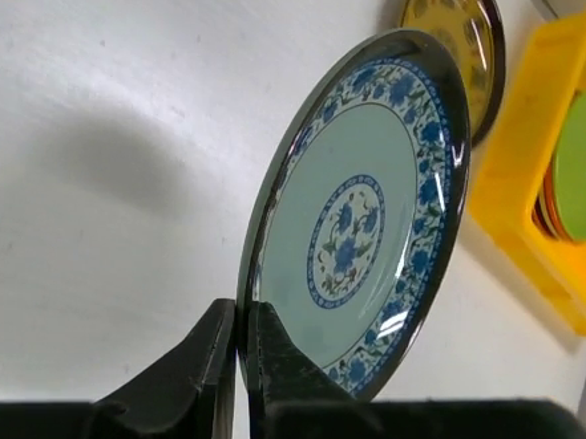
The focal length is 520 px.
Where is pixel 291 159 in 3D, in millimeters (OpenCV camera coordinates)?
(-1, -17, 148)

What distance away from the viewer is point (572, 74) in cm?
47.7

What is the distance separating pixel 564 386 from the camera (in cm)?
68.1

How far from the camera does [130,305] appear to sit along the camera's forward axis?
0.916ft

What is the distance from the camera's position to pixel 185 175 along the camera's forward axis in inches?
11.66

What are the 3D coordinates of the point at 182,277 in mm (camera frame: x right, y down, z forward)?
(-65, 34, 300)

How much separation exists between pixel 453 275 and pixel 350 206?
0.33m

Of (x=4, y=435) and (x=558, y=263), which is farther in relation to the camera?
(x=558, y=263)

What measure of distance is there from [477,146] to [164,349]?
0.35 meters

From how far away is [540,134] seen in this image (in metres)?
0.47

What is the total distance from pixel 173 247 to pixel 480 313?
0.35 m

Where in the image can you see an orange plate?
(538, 210)

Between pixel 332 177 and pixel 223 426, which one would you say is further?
pixel 332 177

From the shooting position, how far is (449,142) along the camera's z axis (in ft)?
0.70

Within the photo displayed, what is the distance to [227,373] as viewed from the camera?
107mm

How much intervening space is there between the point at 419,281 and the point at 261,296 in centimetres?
9.3

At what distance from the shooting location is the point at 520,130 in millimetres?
486
